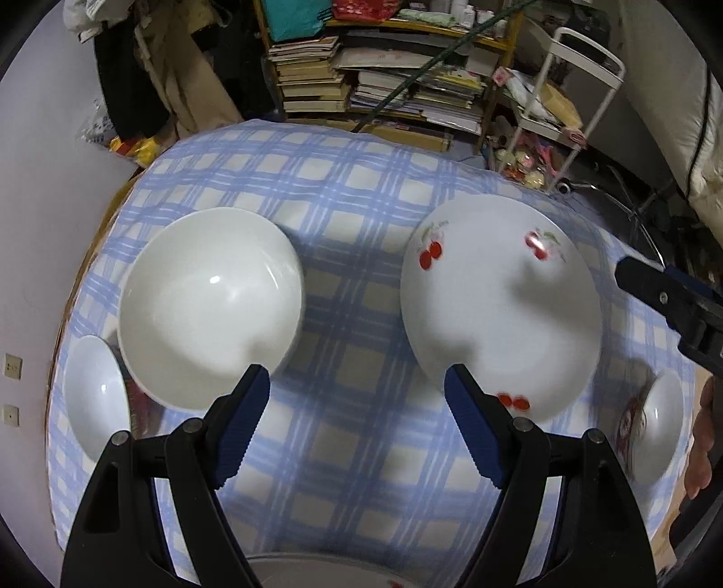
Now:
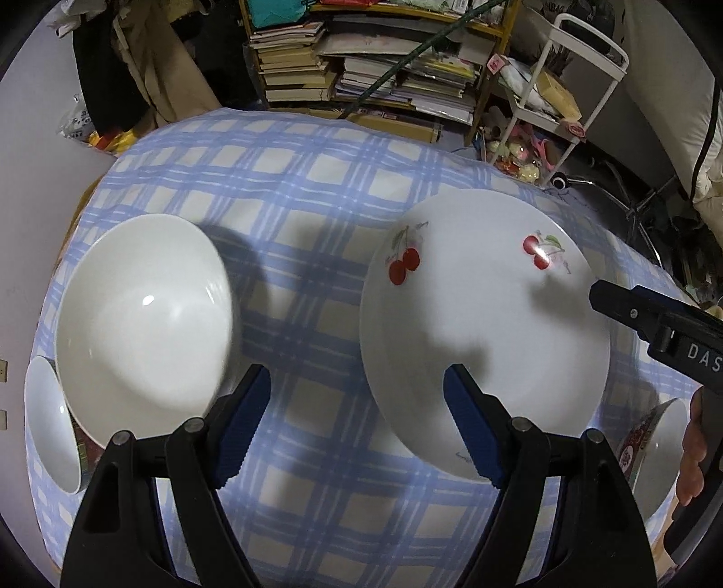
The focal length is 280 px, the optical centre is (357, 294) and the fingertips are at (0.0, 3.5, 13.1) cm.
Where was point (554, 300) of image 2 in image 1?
[552, 286]
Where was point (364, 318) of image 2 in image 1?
[403, 292]
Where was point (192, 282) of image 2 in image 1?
[254, 265]
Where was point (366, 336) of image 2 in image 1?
[405, 305]
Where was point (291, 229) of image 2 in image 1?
[335, 227]
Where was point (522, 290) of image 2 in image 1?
[524, 276]
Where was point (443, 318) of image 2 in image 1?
[461, 297]
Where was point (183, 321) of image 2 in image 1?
[240, 301]
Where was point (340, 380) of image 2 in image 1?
[382, 345]
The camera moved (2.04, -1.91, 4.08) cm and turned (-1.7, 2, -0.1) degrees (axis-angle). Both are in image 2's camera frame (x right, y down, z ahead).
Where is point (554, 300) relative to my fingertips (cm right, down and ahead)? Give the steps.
Same point in image 1: (552, 286)
Lens distortion: too large to triangulate
Estimated depth ≈ 17.5 cm
Right of the camera ≈ 15.0 cm
Down from the camera ≈ 0.4 cm
From the fingertips = (right, down, depth) - fingertips = (15.0, 0.4, 17.5) - (0.0, 3.5, 13.1) = (15.0, -3.1, 4.4) cm
Between the fingers? no
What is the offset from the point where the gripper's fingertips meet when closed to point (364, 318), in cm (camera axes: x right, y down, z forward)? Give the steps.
Same point in image 1: (403, 292)
Lens distortion: small
Without the rotation = (403, 292) rotated by (1.7, -2, 0.1) degrees = (393, 284)
Parallax in y = 284 - 318 = -34 px
Pixels from centre = 284 - 294 = -10 px
Depth = (focal length * move down - pixels from centre * move ahead) / parallax = (280 * (-1.91) - (-10) * 4.08) / (-34) = (-534.8 - (-40.8)) / (-34) = -494 / (-34) = 14.5 cm
Right of the camera = (x - centre x) * depth / focal length = (364 - 357) * 14.5 / 280 = 0.4 cm
Down from the camera = (y - centre y) * depth / focal length = (318 - 294) * 14.5 / 280 = 1.2 cm
From the fingertips = (right, down, depth) - fingertips = (0.4, 1.2, 14.5) - (0.0, 3.5, 13.1) = (0.4, -2.3, 1.4) cm
Between the fingers? no
